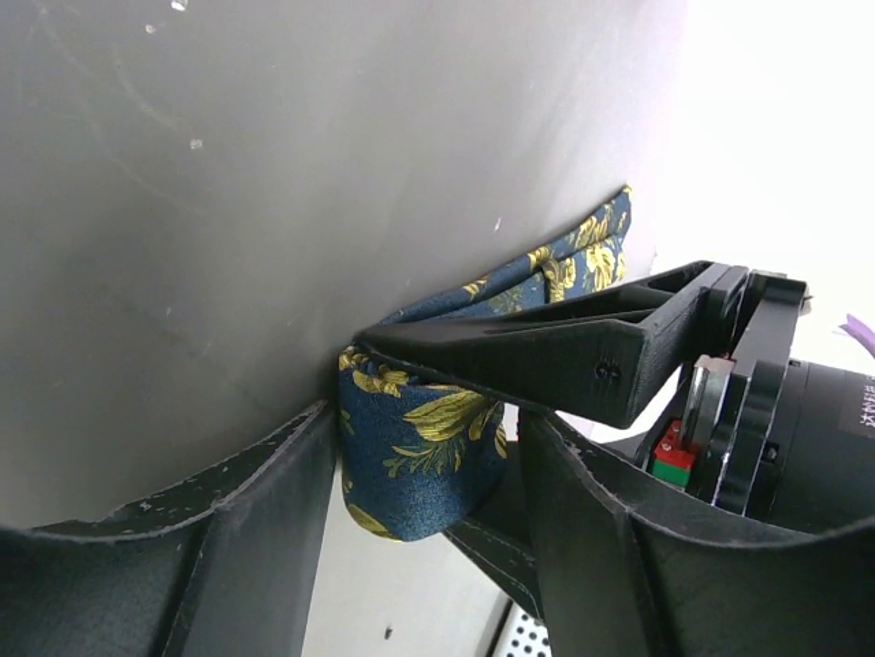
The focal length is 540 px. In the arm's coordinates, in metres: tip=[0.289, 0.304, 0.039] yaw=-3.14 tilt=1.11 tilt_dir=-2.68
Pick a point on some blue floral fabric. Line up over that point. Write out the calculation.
Blue floral fabric: pixel (424, 452)
Where the gripper would land: (424, 405)
Offset right in the picture ≈ -0.019 m
Offset up in the picture ≈ 0.002 m
Picture right, in the arm's axes = (cos(yaw), sin(yaw)) = (cos(-3.14), sin(-3.14)) = (-1.000, -0.002)
Picture up, in the arm's axes = (-sin(yaw), cos(yaw)) = (0.002, -1.000)
Move = offset right × picture right + offset up × picture up = -0.019 × (-1.000, -0.002) + 0.002 × (0.002, -1.000) = (0.019, -0.002) m
New position = tip + move = (0.289, 0.304) + (0.019, -0.002) = (0.308, 0.302) m
Distance to move = √(0.019² + (-0.002)²) = 0.019 m
Lined up already (within 0.02 m)? 0.019 < 0.02, so yes
